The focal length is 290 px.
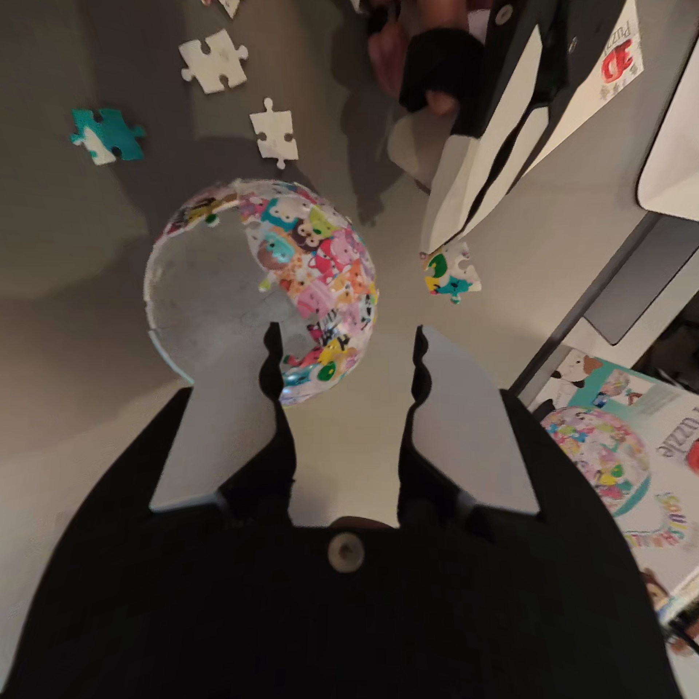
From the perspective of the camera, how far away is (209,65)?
18.2cm

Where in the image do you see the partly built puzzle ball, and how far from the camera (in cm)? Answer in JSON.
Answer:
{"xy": [264, 287], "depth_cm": 12.1}

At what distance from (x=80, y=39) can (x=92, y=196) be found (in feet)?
0.265

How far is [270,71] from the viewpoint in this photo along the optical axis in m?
0.194

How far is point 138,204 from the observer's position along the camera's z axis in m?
0.200

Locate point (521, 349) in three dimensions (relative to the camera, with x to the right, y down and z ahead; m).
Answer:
(0.208, 0.000, 0.354)

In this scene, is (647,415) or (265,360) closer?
(265,360)

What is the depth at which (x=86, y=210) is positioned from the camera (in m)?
0.193

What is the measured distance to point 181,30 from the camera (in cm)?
17.5

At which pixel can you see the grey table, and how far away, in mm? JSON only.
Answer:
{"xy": [75, 378], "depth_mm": 228}

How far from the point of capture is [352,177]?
0.759 ft

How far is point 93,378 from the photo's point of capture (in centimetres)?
23.2

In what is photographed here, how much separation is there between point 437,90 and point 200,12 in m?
0.158

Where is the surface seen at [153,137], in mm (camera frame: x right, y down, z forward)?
(-127, -137, 189)

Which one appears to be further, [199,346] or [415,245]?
[415,245]

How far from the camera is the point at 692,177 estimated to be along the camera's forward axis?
32.2cm

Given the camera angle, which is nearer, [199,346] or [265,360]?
[265,360]

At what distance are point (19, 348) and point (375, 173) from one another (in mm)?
295

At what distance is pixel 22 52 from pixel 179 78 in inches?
3.03
